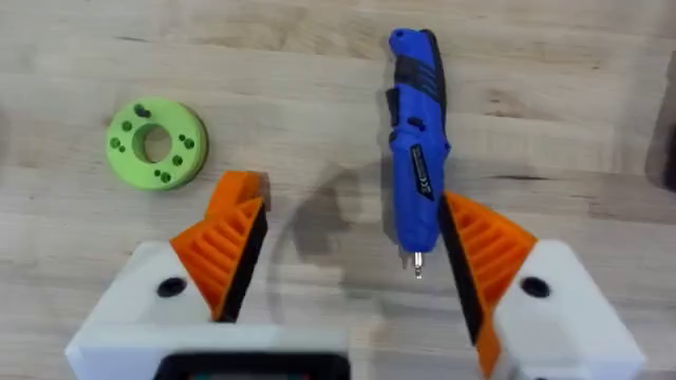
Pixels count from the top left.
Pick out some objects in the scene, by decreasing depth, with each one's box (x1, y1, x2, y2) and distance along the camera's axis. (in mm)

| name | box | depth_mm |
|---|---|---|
| green plastic ring | [106, 97, 208, 190] | 365 |
| black object | [386, 88, 399, 127] | 356 |
| black object | [420, 30, 447, 136] | 349 |
| black object | [394, 55, 443, 103] | 347 |
| blue electric screwdriver | [387, 28, 451, 279] | 337 |
| black object | [410, 144, 434, 201] | 334 |

